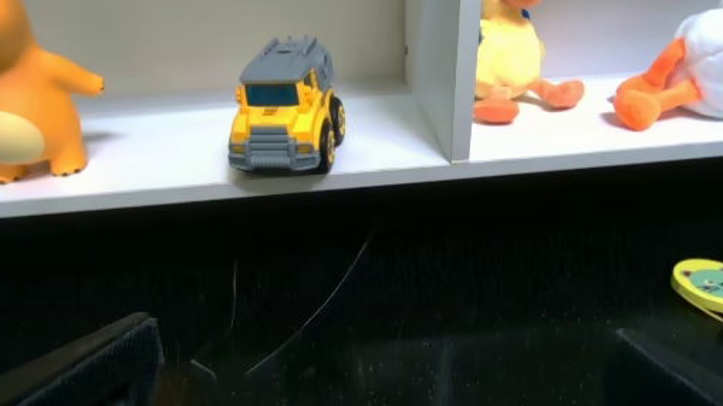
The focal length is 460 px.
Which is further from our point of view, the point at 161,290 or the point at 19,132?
the point at 161,290

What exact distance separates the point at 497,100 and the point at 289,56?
0.158m

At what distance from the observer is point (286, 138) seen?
0.266 m

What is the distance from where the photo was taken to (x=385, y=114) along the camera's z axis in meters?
0.381

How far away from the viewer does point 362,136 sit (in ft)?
1.127

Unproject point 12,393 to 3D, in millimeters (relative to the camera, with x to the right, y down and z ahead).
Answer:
(-50, 27, 64)

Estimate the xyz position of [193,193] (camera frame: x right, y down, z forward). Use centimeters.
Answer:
(-10.8, -0.6, 29.6)

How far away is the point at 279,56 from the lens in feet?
0.956

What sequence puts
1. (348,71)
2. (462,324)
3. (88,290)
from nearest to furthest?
(462,324)
(88,290)
(348,71)

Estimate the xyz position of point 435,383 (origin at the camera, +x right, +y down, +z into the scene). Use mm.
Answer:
(43, 106, 267)

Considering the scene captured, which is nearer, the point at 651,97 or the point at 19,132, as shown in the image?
the point at 19,132

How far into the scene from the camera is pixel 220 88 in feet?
1.504

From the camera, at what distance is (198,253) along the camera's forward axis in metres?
0.385

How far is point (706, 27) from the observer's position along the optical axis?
318 millimetres

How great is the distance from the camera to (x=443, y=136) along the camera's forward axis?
1.028ft

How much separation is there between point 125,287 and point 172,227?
0.080 metres

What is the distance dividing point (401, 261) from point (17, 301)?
29.7cm

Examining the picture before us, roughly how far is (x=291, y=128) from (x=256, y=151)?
0.025 metres

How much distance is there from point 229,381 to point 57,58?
0.779ft

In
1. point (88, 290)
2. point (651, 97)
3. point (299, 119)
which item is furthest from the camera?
point (88, 290)

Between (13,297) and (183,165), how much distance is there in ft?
0.594

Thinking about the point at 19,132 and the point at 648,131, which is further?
the point at 648,131

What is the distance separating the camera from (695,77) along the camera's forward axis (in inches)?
12.74
